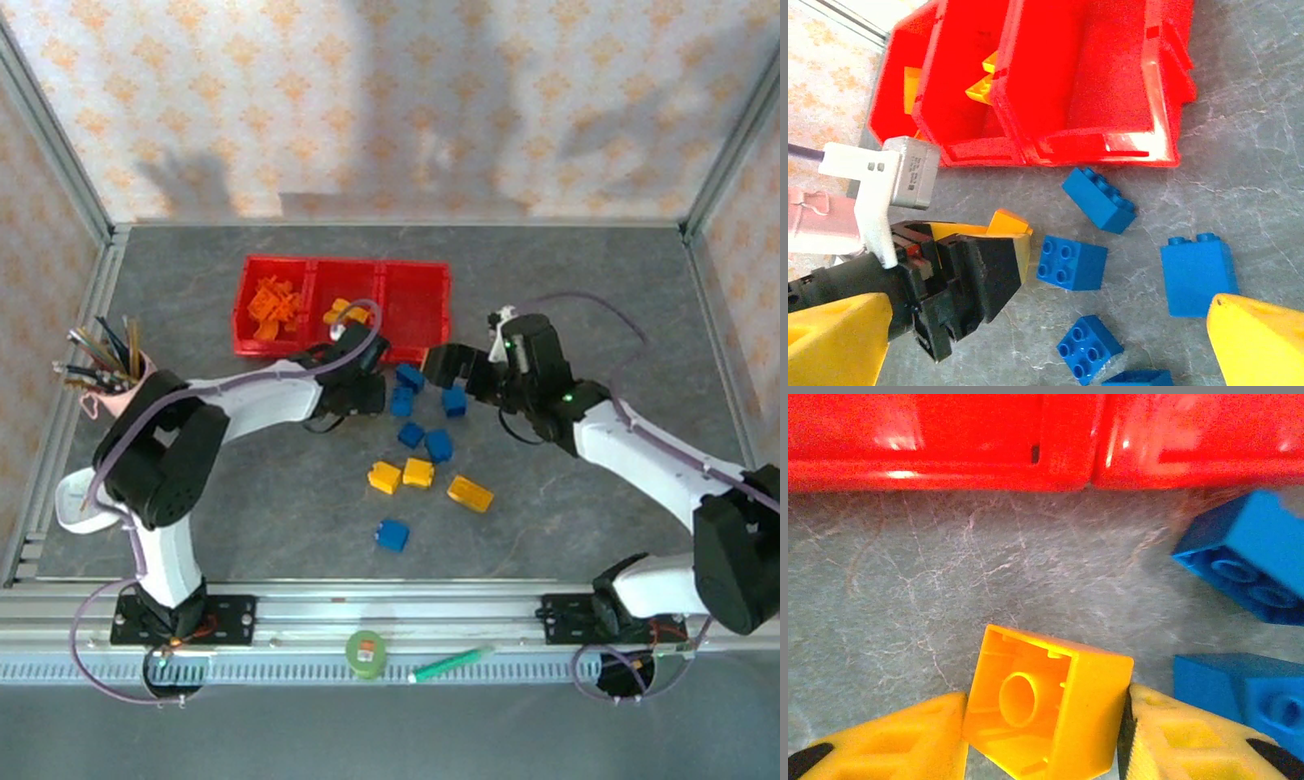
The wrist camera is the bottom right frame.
How much do I need to move up or down, in my own frame, to center the gripper on the bins near (949,442)?
[a] up: 0.070 m [b] down: 0.070 m
[a] up: 0.070 m
fingertips to the bins near (949,442), forward component along the gripper's pointing direction only, in m?
0.016 m.
Is the bins near (949,442) on the left or right of the gripper as seen in the photo?
[a] right [b] left
[b] left
Looking through the gripper camera, what's the vertical distance between the gripper's aim line and the yellow brick near (1055,696), in m?
Up: 0.012 m.
What side-to-side motion aligns the claw with the yellow brick near (1055,696), in m?
Right: 0.002 m.
